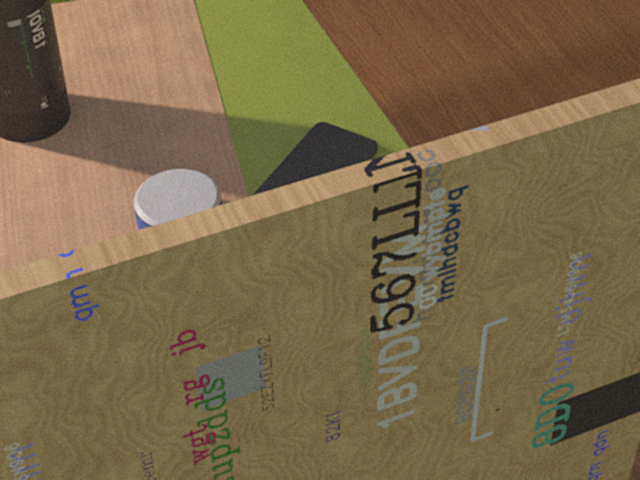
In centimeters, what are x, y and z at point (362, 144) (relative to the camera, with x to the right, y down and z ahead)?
(4.4, -9.9, 141.3)

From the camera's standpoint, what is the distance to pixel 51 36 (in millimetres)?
1375

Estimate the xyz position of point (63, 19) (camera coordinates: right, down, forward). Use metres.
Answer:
(-0.299, -0.257, 1.586)

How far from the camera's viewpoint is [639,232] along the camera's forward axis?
3.100ft

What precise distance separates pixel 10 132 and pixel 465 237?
2.312 feet

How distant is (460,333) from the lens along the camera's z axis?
3.079 feet

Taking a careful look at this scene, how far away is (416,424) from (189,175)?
0.450 m

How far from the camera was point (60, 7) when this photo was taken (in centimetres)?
160.3

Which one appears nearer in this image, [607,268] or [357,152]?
[607,268]

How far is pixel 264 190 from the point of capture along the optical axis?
1.366 meters

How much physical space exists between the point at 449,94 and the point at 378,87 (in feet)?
0.433

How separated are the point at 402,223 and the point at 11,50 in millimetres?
650

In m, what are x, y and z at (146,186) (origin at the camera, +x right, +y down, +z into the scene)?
(-0.170, -0.052, 1.333)

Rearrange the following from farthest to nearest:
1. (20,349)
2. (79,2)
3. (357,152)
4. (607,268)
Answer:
(79,2) → (357,152) → (607,268) → (20,349)

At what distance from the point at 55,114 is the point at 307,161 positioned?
272 millimetres

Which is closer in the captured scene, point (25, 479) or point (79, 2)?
point (25, 479)

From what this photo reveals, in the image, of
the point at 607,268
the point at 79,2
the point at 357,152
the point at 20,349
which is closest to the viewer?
the point at 20,349

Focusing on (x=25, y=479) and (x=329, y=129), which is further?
(x=329, y=129)

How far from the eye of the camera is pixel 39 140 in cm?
143.6

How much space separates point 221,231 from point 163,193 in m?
0.561

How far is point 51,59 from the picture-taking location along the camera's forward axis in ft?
4.550

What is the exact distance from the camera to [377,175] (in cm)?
80.5

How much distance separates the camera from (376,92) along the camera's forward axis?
98.75 inches
